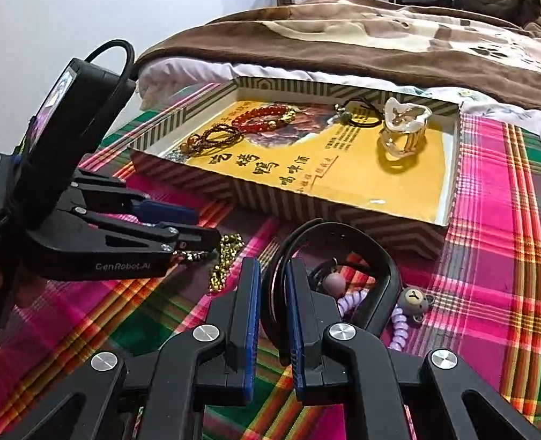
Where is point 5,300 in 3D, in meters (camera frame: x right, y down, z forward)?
(-0.164, 0.056, 0.153)

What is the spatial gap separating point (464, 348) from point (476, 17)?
1940mm

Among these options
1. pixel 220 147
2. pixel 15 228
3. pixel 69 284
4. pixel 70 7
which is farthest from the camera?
pixel 70 7

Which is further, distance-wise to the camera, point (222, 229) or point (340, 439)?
point (222, 229)

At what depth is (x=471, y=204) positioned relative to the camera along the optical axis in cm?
25.7

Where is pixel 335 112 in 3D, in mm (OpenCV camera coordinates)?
(85, -139, 409)

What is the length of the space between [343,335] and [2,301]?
0.656 feet

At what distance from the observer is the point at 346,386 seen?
7.0 cm

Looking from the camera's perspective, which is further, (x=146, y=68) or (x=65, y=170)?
(x=146, y=68)

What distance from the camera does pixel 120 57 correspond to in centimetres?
133.9

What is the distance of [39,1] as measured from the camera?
2.857ft

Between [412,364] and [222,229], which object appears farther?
[222,229]

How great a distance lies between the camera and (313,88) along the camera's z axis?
0.423m

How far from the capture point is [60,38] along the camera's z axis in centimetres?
104.1

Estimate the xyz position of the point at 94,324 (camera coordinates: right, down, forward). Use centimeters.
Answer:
(-12.6, 7.9, 20.7)

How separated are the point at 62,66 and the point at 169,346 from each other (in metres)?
1.510

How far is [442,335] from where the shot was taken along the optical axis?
177mm

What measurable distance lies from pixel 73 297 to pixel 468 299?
0.293m

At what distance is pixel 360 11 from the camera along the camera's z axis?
1115mm

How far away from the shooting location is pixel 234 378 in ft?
0.237

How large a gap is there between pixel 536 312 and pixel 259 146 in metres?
0.313

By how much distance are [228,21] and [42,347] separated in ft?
3.615

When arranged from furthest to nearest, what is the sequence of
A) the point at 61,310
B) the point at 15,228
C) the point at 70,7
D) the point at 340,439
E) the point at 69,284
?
the point at 70,7 > the point at 69,284 > the point at 61,310 > the point at 340,439 > the point at 15,228
